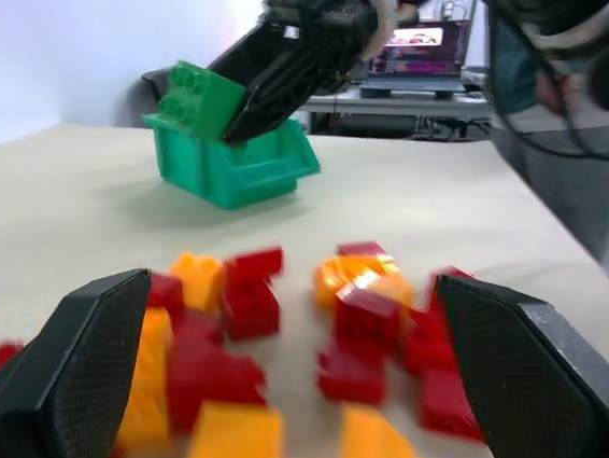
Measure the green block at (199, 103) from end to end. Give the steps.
Actual size ≈ 3.6 cm
Endpoints: (168, 89), (232, 118)
Apparent size = √((232 - 168)² + (118 - 89)²) = 70 px
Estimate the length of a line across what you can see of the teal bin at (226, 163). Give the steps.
Actual size ≈ 19.8 cm
Endpoints: (158, 161), (318, 166)
Apparent size = √((318 - 158)² + (166 - 161)²) = 160 px
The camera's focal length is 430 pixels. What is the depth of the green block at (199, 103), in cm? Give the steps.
Depth = focal length × actual size / apparent size = 430 × 3.6 / 70 = 22.1 cm
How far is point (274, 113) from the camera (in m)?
0.237
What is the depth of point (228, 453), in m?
0.154
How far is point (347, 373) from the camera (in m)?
0.214
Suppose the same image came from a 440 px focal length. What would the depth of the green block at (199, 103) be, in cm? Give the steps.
Depth = focal length × actual size / apparent size = 440 × 3.6 / 70 = 22.6 cm
